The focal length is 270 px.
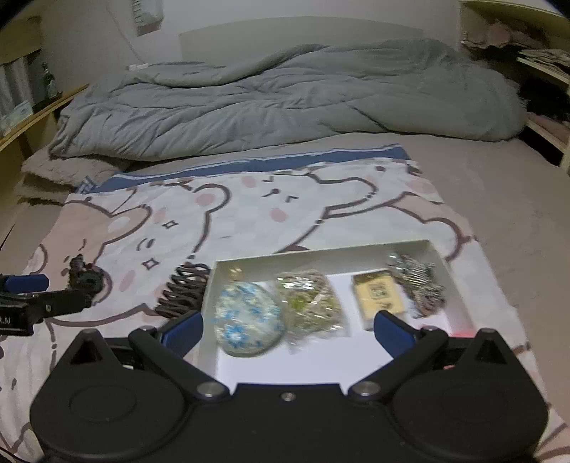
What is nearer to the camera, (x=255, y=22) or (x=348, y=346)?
(x=348, y=346)

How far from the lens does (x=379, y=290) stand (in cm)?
32.3

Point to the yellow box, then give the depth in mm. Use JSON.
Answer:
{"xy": [378, 297], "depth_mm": 316}

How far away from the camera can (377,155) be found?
629 millimetres

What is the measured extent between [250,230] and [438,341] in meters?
0.42

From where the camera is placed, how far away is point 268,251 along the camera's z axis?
1.419 feet

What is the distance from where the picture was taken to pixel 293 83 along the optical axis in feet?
2.62

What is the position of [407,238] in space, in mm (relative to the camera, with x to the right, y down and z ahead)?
(194, -15, 415)

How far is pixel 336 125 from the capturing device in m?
0.73

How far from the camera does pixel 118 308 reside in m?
0.36

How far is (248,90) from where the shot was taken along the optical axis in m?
0.83

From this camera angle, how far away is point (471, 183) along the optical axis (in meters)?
0.54

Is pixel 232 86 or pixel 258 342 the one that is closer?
pixel 258 342

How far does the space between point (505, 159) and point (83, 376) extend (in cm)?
100.5

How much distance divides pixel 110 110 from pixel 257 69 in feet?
1.90

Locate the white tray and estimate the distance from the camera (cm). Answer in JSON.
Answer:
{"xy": [320, 255], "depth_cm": 36.4}

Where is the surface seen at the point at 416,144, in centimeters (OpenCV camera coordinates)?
(37.2, -30.7, 68.1)

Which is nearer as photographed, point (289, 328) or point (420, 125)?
point (289, 328)

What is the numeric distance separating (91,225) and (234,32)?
99.8cm
